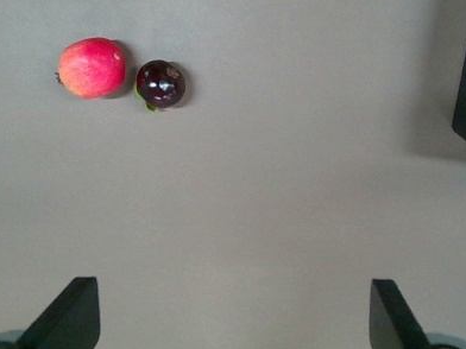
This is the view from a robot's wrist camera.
how far till the fingertips are even with the purple fruit near <159, 83>
Options: 2.9 in | 9.0 in | 15.9 in | 5.1 in
Answer: 15.9 in
Distance and direction, both horizontal and vertical, from the gripper's aim to the red-pink fruit near <92, 68>?
Options: 7.6 in to the left and 3.9 in up | 7.6 in to the left and 3.9 in down | 7.6 in to the right and 3.9 in down | 7.6 in to the right and 3.9 in up
Answer: 7.6 in to the left and 3.9 in up
Give the two-axis move, ignoring depth, that centers the gripper on the purple fruit near <159, 83>.
Options: 4.6 in to the right and 3.2 in down | 4.6 in to the right and 3.2 in up | 4.6 in to the left and 3.2 in down | 4.6 in to the left and 3.2 in up
Answer: 4.6 in to the left and 3.2 in up
What's the approach-axis offset to the red-pink fruit near <92, 68> from the fingertips?
Options: 7.6 in | 3.7 in | 15.4 in
Answer: 15.4 in
